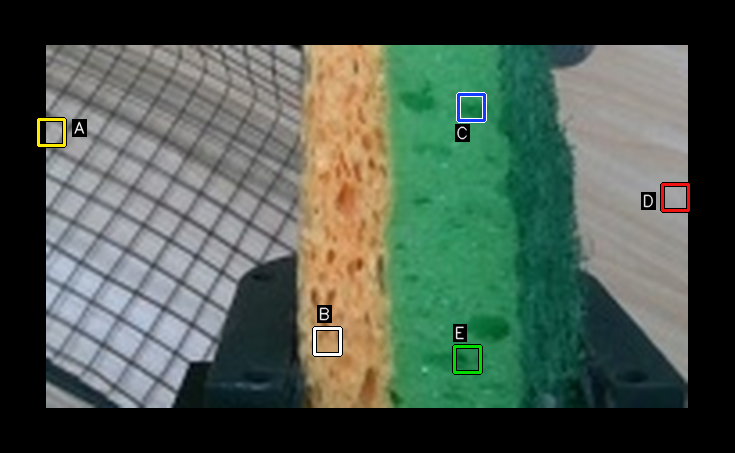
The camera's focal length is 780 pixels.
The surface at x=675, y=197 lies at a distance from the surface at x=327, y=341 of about 327 mm.
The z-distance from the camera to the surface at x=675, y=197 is 367 mm.
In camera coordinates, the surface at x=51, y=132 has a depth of 341 mm.
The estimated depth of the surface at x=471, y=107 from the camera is 82 mm.
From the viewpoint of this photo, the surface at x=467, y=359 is 73 mm away.
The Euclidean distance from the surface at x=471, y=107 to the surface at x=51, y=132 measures 300 mm.
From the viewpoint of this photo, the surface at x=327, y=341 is 76 mm away.
